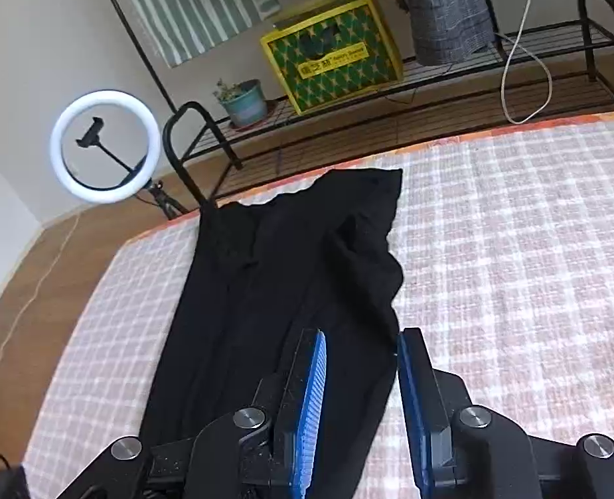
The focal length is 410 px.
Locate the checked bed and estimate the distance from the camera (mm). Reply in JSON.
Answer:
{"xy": [602, 270], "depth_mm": 347}

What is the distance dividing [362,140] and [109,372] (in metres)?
1.043

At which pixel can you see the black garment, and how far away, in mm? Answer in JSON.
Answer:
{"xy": [263, 325], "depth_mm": 510}

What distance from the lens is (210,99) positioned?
1544 millimetres

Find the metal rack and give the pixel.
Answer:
(501, 58)

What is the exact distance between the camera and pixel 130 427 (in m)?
0.507

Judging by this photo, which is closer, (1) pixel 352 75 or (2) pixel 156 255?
(2) pixel 156 255

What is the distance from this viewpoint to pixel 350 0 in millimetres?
948

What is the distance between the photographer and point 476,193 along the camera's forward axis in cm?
50.8

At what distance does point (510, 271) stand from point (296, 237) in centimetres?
31.2

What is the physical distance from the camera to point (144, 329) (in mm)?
644

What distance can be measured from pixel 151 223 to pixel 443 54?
1.322m

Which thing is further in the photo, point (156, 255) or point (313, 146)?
point (313, 146)

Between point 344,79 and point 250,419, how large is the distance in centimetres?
110.3

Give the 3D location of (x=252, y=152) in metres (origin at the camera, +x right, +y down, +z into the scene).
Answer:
(-0.228, -0.392, 1.629)

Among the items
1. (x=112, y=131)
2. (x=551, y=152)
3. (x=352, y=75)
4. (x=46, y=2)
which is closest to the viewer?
(x=551, y=152)

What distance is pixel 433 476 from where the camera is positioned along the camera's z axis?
64 mm

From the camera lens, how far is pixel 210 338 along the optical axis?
535 mm

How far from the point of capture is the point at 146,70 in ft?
5.115

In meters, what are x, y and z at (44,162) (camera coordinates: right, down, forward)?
(-1.607, -0.499, 2.054)
